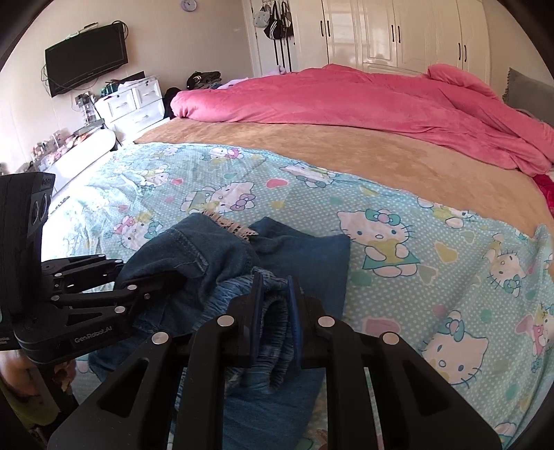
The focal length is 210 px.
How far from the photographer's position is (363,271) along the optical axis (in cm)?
21.0

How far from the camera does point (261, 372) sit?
0.11 m

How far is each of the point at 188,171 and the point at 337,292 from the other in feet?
1.29

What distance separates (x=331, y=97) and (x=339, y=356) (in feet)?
2.19

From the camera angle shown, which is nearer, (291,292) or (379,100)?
(291,292)

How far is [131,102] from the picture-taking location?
45.68 inches

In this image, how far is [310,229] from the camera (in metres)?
0.26

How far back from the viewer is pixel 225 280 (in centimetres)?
14.5

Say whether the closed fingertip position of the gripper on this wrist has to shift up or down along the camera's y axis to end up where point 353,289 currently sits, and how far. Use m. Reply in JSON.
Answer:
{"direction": "down", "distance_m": 0.025}

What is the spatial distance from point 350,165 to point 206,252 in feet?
1.03

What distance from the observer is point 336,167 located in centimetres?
36.3

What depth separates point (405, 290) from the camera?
0.602 feet

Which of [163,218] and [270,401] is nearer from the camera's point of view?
[270,401]

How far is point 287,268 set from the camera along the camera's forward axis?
18.4 cm

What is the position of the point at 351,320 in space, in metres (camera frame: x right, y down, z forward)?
(0.070, 0.084, 0.173)

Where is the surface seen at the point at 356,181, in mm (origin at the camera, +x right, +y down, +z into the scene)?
(130, -74, 315)

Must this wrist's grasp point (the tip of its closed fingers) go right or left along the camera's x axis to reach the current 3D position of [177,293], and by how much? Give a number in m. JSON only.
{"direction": "left", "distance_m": 0.077}

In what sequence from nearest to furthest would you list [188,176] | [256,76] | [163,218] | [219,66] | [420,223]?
[420,223] < [163,218] < [188,176] < [219,66] < [256,76]

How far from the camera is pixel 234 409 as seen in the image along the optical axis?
0.11 metres

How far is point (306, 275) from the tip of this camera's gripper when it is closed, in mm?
58

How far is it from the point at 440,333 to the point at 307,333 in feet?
0.56

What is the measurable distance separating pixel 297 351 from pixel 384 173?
1.188ft

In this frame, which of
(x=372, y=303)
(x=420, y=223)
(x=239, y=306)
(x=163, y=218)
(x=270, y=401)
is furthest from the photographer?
(x=163, y=218)

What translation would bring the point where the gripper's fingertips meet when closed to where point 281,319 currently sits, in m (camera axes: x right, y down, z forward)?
(0.003, 0.026, 0.008)

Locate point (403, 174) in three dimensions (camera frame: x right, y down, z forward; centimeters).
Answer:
(24.0, -10.1, 33.7)

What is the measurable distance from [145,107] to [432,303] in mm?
1967

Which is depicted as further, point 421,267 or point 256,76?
point 256,76
